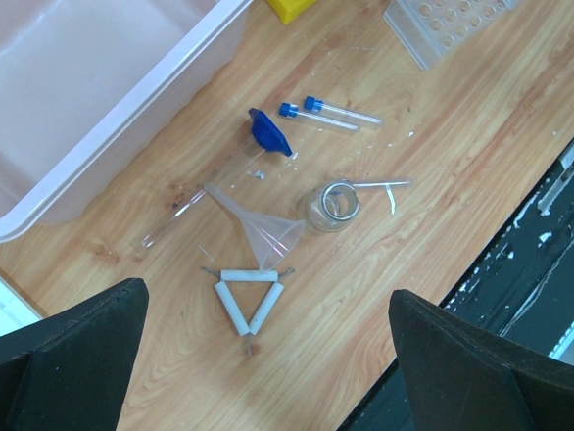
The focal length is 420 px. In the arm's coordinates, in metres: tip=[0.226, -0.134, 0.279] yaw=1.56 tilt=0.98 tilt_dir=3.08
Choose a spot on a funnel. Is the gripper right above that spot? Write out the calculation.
Funnel: at (273, 232)
Where the gripper would land: (248, 287)
Gap right in the picture ≈ 0.021 m
Gap up in the picture ≈ 0.051 m
Picture right, in the arm's axes = (cos(yaw), sin(yaw)) = (cos(1.56), sin(1.56)) = (0.011, 1.000)
Picture up, in the arm's axes = (-sin(yaw), cos(yaw)) = (-1.000, 0.011)
Move = gap right × picture right + gap up × picture up = 0.021 × (0.011, 1.000) + 0.051 × (-1.000, 0.011) = (-0.051, 0.022) m
New position = tip + move = (0.226, -0.134) + (-0.051, 0.022) = (0.175, -0.112) m
Length of the move = √((-0.051)² + 0.022²) = 0.056 m
Lined up (within 0.02 m)? 0.056 ≥ 0.02, so no
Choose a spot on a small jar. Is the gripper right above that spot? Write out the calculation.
Small jar: at (334, 205)
Where the gripper would land: (248, 287)
Gap right in the picture ≈ 0.072 m
Gap up in the picture ≈ 0.073 m
Picture right, in the arm's axes = (cos(yaw), sin(yaw)) = (cos(1.56), sin(1.56)) = (0.011, 1.000)
Picture up, in the arm's axes = (-sin(yaw), cos(yaw)) = (-1.000, 0.011)
Move = gap right × picture right + gap up × picture up = 0.072 × (0.011, 1.000) + 0.073 × (-1.000, 0.011) = (-0.072, 0.073) m
New position = tip + move = (0.226, -0.134) + (-0.072, 0.073) = (0.154, -0.061) m
Length of the move = √((-0.072)² + 0.073²) = 0.103 m
Lined up (within 0.02 m)? 0.103 ≥ 0.02, so no
